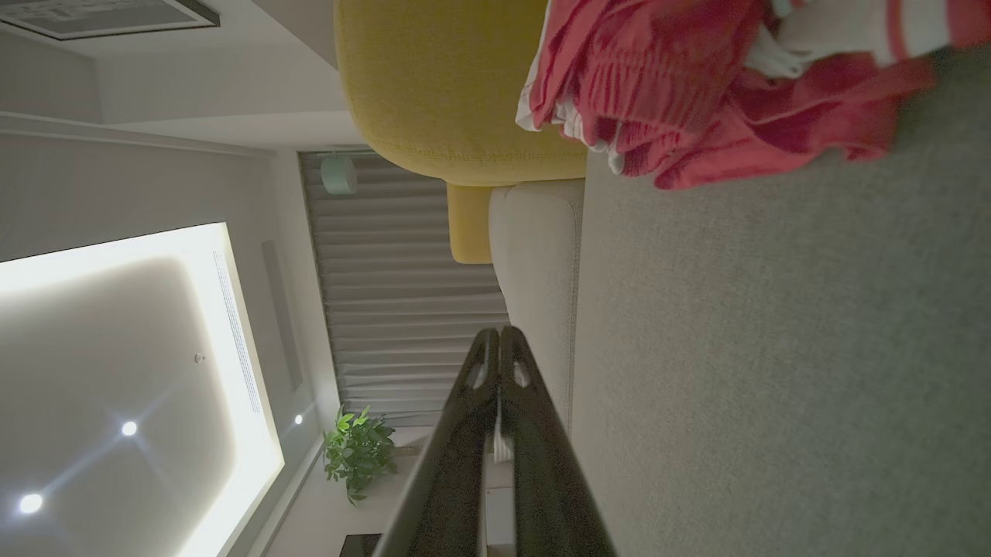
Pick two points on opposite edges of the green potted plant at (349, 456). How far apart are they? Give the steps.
Actual size ≈ 74.4 cm
Edge pixels: (327, 477), (385, 425)
Size in pixels = sqrt((385 - 327)^2 + (477 - 425)^2) = 78 px
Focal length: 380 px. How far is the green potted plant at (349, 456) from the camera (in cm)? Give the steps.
Depth = focal length * actual size / size in pixels = 380 * 74.4 / 78 = 362.5 cm
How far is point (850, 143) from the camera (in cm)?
9.8
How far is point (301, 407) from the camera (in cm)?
412.3
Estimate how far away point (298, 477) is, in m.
3.797
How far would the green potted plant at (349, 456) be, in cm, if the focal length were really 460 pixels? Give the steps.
Depth = focal length * actual size / size in pixels = 460 * 74.4 / 78 = 438.8 cm
